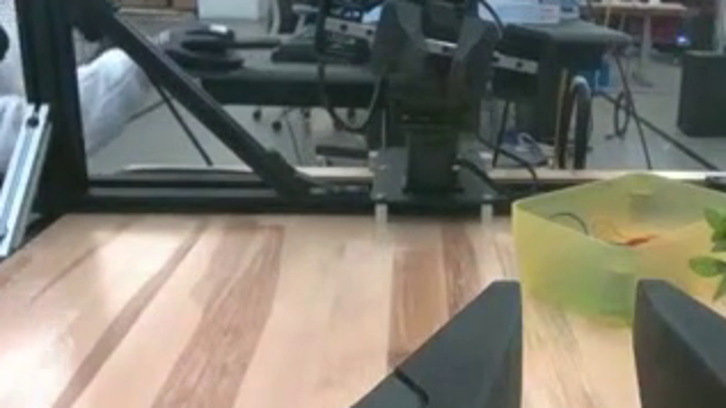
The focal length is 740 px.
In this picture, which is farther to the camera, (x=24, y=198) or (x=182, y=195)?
(x=182, y=195)

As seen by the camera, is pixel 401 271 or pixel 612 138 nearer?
pixel 401 271

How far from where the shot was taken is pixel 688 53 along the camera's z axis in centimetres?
419.9

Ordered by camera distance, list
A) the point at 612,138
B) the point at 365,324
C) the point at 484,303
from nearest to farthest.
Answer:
the point at 484,303, the point at 365,324, the point at 612,138

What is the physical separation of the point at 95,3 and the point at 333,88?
21.12 inches

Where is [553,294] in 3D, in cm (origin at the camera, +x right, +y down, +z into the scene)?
(14.7, 7.0, 56.1)

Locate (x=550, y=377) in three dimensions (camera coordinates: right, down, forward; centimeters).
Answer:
(12.1, 11.2, 46.8)

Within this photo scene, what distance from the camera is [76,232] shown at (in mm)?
746

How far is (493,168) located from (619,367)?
41.8 centimetres

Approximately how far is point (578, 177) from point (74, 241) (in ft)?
1.747

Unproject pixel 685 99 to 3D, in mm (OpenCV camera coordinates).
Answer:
(1993, -645, 4317)

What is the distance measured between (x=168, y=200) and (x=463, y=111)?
307 mm

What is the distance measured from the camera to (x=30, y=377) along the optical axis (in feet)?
1.636

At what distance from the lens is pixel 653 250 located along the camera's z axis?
51.5 cm

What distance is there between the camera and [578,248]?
1.736ft

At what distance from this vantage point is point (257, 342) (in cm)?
53.0

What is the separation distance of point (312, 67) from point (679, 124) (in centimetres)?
369.6

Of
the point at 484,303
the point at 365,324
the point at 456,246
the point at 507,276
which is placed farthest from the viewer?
the point at 456,246

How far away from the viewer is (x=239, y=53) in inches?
52.95

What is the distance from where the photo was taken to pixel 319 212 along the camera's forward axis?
782 millimetres

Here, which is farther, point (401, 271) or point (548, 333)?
point (401, 271)

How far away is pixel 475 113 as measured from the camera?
755 millimetres

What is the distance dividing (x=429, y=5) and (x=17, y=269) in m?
0.395
